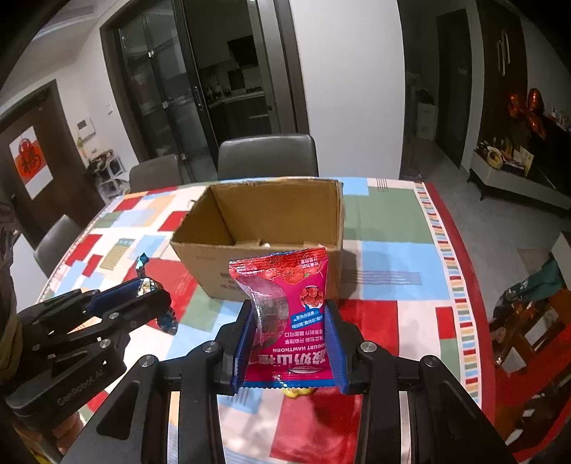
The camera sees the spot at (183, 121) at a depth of 1.399 m.
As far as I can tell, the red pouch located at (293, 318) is 0.109 m from the camera.
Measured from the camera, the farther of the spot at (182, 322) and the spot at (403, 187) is the spot at (403, 187).
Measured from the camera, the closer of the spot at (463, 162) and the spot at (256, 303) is the spot at (256, 303).
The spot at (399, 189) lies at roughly 0.542 m from the camera.
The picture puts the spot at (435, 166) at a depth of 2.027 m.
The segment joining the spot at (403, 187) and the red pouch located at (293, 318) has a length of 0.578 m.
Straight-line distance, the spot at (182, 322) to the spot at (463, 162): 2.912 m.
